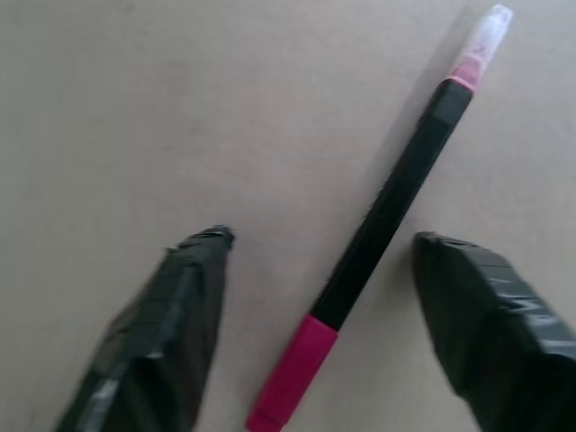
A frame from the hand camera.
true distance the pink-ended pen @ column 387, row 211 to the point at column 120, row 59 = 9 cm
straight-line distance the point at column 363, row 397 to the point at column 191, row 141 = 9 cm
depth reading for the pink-ended pen @ column 387, row 211 = 10 cm
the point at column 197, row 97 → the point at column 137, row 200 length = 3 cm
Euclidean the point at column 319, row 328–the point at column 233, row 109 = 7 cm
